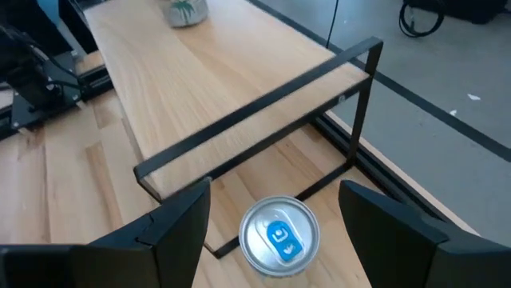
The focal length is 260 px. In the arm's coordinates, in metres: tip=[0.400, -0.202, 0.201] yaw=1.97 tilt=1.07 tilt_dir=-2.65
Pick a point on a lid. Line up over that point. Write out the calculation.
Lid: pixel (280, 234)
Going straight down, the gripper lands at: (287, 247)
Error right in the picture: about -0.004 m
Error up in the picture: about 0.008 m
Picture right, in the arm's axes = (cos(yaw), sin(yaw)) = (cos(1.97), sin(1.97)) = (-0.389, 0.921)
Picture up, in the arm's axes = (-sin(yaw), cos(yaw)) = (-0.921, -0.389)
Move = error right * picture right + error up * picture up = -0.004 * (-0.389, 0.921) + 0.008 * (-0.921, -0.389) = (-0.006, -0.007) m
Goal = tip + move = (0.400, -0.202) + (-0.006, -0.007) = (0.394, -0.209) m
Length of the move = sqrt((-0.006)^2 + (-0.007)^2) = 0.009 m
Already lined up (within 0.02 m)? 0.009 < 0.02, so yes
